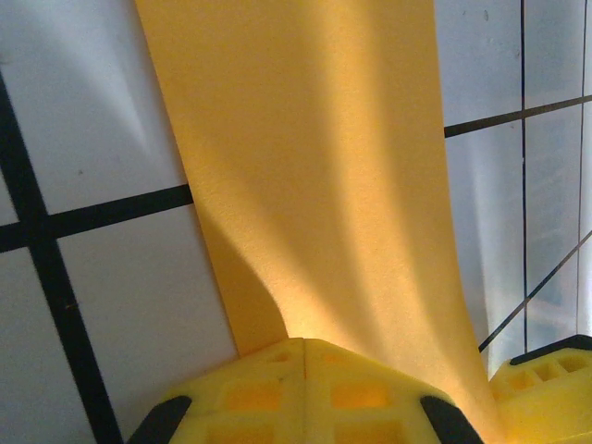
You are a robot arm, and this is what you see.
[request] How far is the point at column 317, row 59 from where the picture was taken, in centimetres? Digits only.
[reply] 9.1
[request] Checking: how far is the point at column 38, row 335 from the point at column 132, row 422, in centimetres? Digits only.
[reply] 2.5
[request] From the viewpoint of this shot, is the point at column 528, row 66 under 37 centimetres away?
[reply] Yep
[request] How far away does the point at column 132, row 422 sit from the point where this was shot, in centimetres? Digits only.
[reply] 7.0
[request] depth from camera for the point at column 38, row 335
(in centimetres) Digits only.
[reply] 5.9
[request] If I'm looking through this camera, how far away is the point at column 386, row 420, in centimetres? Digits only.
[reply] 5.9
